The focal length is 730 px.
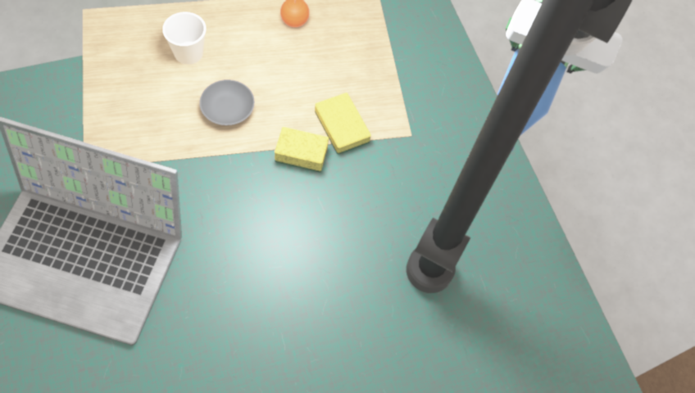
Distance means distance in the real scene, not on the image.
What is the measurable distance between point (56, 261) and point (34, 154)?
0.194 m

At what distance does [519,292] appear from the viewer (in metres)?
1.360

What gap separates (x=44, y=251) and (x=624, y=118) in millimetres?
2053

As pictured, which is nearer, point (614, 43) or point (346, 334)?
point (614, 43)

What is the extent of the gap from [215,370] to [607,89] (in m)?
1.970

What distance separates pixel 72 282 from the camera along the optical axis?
4.223ft

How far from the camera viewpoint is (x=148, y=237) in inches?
52.61

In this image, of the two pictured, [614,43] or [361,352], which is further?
[361,352]

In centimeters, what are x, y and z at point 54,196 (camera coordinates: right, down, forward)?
(-53.7, 0.1, 134.3)

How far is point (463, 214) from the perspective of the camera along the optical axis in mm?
1130

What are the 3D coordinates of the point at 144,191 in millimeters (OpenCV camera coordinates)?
(-347, -8, 1254)

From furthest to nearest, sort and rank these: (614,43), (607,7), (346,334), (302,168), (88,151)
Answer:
(302,168)
(346,334)
(88,151)
(614,43)
(607,7)

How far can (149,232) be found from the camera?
1.341 meters

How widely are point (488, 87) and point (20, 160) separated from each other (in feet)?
3.057

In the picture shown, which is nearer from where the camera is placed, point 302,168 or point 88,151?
point 88,151

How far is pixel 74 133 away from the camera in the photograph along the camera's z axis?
4.709ft

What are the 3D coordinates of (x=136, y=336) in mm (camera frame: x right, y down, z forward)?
(-361, 239, 1254)

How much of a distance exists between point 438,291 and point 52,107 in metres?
0.839

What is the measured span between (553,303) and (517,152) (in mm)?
322

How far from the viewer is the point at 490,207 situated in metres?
1.435

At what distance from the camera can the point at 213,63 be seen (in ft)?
5.031

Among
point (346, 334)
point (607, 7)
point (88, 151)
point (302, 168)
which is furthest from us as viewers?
point (302, 168)

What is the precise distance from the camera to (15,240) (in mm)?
1313
